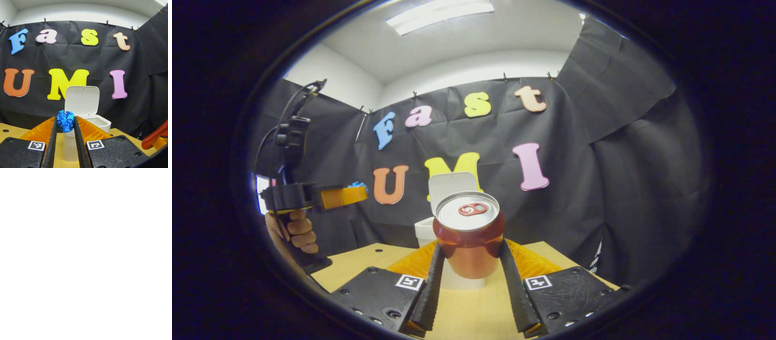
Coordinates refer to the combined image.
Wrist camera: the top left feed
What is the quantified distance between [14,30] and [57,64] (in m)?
0.72

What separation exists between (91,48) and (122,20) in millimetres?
884

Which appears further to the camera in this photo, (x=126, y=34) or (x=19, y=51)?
(x=126, y=34)

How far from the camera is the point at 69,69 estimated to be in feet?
2.57

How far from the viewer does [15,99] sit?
2.014 ft

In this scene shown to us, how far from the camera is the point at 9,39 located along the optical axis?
2.103ft

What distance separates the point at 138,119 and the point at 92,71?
720 millimetres

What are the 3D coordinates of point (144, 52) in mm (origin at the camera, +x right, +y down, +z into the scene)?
(693, -368, 833)

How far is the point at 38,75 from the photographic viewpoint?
70.9 cm

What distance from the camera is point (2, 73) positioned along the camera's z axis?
0.60 m

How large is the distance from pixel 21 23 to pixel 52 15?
1.481 feet

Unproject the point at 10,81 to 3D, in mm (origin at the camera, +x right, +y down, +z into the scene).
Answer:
(-613, -16, 619)

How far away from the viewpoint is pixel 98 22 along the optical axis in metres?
0.95

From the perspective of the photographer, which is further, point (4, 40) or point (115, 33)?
point (115, 33)

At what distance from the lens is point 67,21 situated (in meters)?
0.87

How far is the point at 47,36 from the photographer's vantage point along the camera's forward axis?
77.9 cm

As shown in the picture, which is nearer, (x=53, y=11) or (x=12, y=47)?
(x=12, y=47)
